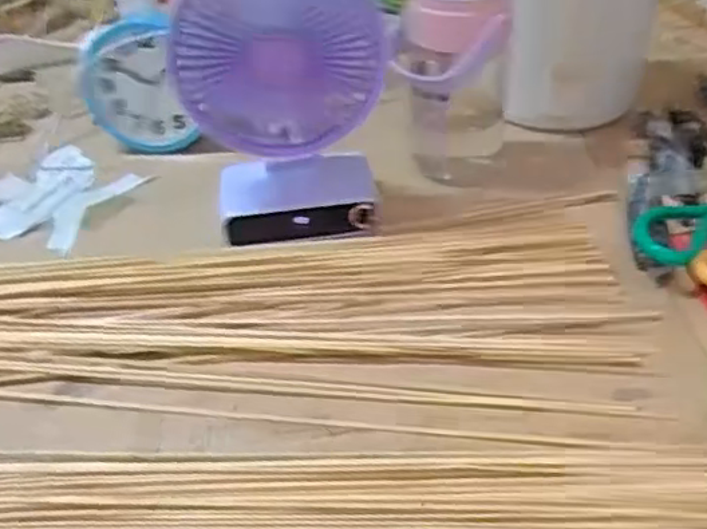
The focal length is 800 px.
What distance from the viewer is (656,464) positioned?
0.45 metres

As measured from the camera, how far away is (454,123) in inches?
27.02

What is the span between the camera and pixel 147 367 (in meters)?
0.53

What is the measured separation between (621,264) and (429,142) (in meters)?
0.20

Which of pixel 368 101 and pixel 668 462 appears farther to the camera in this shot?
pixel 368 101

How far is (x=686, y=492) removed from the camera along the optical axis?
432 mm

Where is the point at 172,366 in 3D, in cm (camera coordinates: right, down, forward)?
(-12.0, 6.7, 53.3)

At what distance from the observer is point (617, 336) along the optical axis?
1.743 ft

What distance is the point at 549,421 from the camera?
1.614ft

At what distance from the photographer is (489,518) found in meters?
0.44

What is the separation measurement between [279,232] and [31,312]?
0.19 m

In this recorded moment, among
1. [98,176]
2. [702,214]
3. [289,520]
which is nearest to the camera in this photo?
[289,520]

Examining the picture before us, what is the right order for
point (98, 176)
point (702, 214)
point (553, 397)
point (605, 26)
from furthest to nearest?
point (98, 176)
point (605, 26)
point (702, 214)
point (553, 397)

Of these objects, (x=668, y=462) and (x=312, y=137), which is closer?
(x=668, y=462)

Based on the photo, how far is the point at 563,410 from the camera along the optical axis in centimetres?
49.6

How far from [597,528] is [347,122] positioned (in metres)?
0.34

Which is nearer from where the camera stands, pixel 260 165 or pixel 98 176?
pixel 260 165

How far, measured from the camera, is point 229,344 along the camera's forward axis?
0.55 meters

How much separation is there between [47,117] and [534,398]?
1.911ft

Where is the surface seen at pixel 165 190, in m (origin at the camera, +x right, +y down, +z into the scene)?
(-0.167, -0.065, 0.723)

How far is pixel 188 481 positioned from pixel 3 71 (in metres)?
0.64

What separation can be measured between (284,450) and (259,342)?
92mm

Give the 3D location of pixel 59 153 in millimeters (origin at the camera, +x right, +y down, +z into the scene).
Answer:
(-275, -104, 763)
